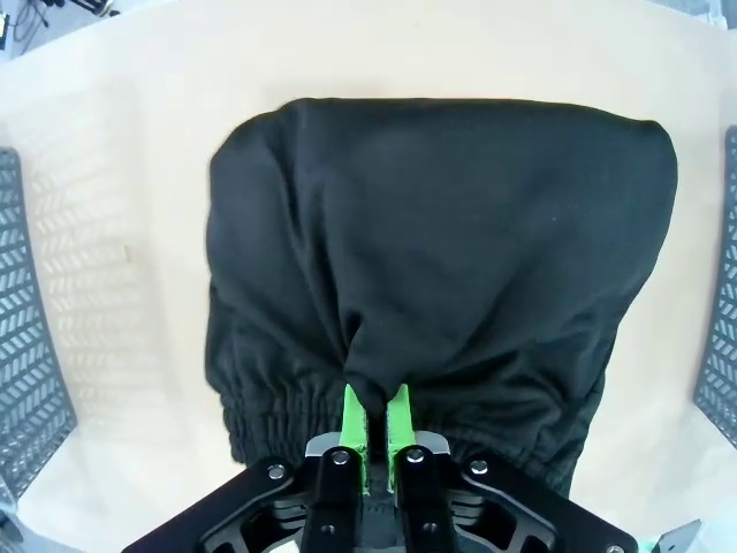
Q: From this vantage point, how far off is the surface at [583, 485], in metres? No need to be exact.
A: approximately 0.34 metres
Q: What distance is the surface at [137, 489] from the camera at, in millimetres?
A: approximately 347 millimetres
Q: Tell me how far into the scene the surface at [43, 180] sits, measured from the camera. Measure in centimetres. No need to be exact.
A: approximately 27 centimetres
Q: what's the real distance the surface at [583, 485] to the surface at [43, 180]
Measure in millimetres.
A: approximately 570 millimetres
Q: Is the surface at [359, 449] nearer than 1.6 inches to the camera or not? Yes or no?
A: no
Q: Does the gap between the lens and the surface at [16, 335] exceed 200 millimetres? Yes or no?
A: yes
